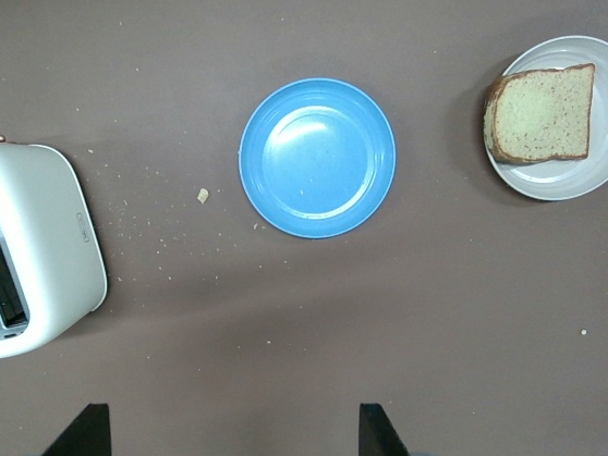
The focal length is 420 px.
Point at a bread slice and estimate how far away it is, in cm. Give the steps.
Position in the image: (536, 109)
Edge pixels: (537, 70), (543, 160)
Apparent size = √((543 − 537)² + (160 − 70)²) = 90 px
True size ≈ 10.9 cm
Depth = focal length × true size / apparent size = 420 × 10.9 / 90 = 50.9 cm
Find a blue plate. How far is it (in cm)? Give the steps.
Position in the image: (318, 142)
Edge pixels: (317, 78), (317, 237)
Apparent size = 237 − 78 = 159 px
True size ≈ 20.0 cm
Depth = focal length × true size / apparent size = 420 × 20.0 / 159 = 52.8 cm
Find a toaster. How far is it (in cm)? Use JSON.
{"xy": [11, 199], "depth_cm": 41.0}
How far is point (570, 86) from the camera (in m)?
0.510
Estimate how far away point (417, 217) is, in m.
0.573
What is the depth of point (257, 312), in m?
0.599
